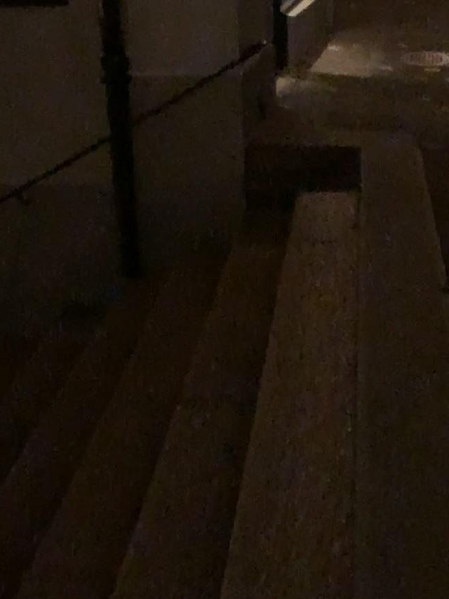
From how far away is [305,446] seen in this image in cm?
300

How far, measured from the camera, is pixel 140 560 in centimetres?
293

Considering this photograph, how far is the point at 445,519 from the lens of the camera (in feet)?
7.66

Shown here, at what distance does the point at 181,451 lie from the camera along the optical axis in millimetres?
3315

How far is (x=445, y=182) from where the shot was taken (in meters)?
4.61

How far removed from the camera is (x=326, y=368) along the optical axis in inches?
134

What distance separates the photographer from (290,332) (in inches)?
150

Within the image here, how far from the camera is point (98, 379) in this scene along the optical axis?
14.7 ft

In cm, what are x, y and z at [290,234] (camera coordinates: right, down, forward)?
(30, -29, 490)

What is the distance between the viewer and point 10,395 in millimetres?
4976
